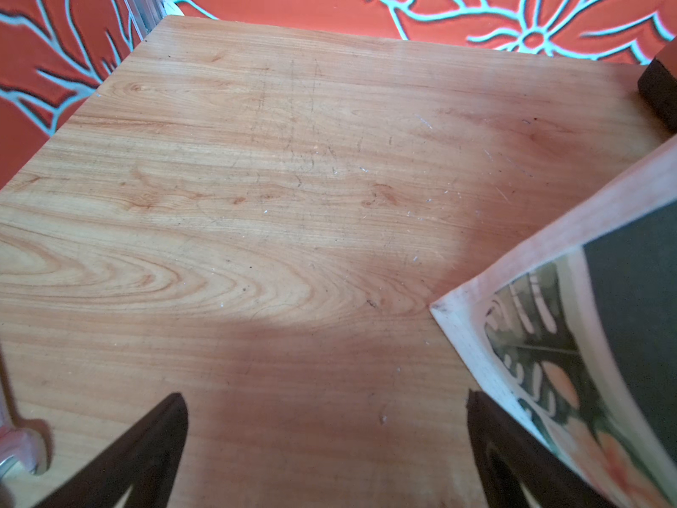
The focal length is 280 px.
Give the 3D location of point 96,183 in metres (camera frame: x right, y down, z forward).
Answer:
(-0.188, -0.052, 0.210)

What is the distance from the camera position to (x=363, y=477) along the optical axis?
135mm

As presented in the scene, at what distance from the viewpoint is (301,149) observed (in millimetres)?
242

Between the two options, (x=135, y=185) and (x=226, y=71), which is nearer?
(x=135, y=185)

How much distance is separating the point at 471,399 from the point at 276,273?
125mm

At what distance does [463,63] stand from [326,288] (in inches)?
12.32

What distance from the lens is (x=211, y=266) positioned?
0.594 feet

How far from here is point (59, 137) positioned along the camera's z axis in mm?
232

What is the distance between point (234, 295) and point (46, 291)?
4.52 inches

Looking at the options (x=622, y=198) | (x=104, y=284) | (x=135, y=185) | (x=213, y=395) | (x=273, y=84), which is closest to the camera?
(x=622, y=198)

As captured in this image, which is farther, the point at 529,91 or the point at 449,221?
the point at 529,91

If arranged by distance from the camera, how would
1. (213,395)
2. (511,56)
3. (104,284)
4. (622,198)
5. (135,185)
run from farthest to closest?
(511,56)
(135,185)
(104,284)
(213,395)
(622,198)

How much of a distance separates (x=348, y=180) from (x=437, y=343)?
128mm

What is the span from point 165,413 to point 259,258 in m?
0.11

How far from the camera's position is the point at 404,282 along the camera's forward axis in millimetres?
185

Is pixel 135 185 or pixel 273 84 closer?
pixel 135 185

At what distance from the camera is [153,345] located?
0.509 feet

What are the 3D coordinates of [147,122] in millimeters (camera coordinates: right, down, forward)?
(-175, -112, 248)

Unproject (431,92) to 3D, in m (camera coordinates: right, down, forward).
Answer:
(0.097, -0.158, 0.299)

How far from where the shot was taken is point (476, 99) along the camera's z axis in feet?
0.97

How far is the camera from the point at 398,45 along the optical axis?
1.134 ft

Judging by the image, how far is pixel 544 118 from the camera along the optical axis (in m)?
0.29

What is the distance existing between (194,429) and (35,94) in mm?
340
